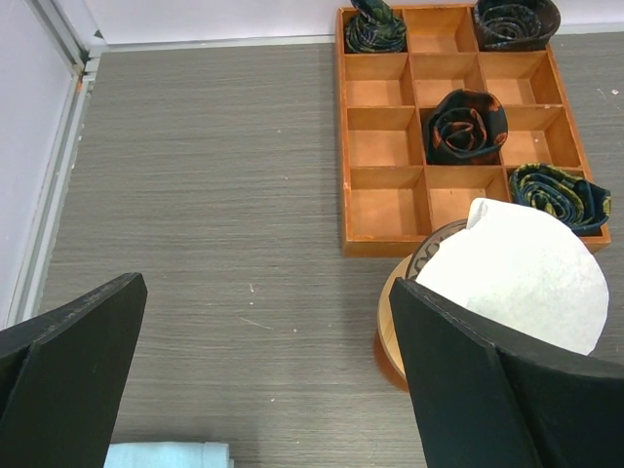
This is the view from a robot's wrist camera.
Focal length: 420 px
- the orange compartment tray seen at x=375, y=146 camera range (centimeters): 53.7
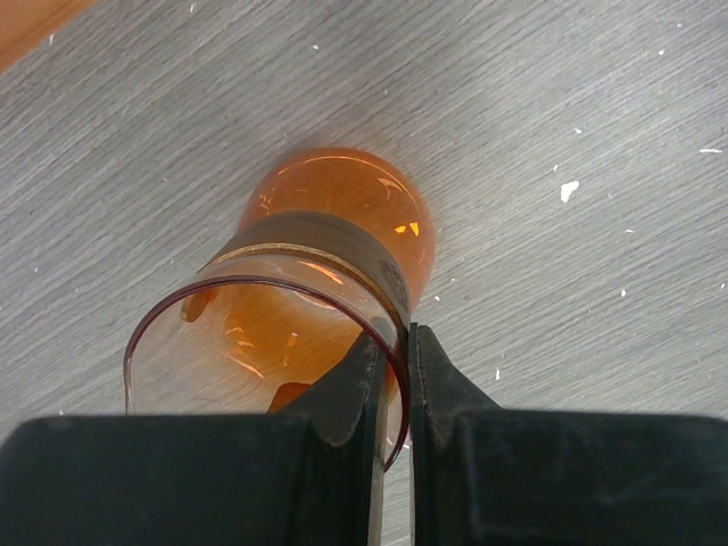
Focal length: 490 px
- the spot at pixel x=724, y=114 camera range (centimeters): 20.4
